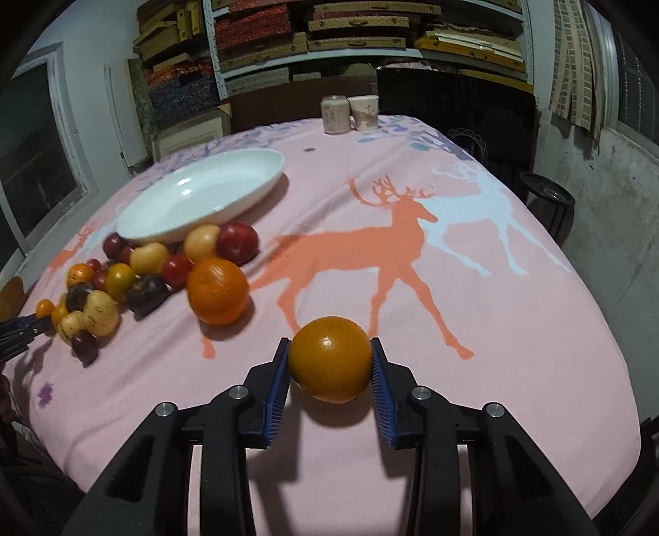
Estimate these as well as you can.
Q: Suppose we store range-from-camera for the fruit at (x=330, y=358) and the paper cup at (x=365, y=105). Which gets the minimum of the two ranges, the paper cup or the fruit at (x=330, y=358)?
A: the fruit
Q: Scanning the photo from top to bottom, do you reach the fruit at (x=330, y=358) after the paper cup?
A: yes
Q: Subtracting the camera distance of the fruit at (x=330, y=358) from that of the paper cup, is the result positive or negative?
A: positive
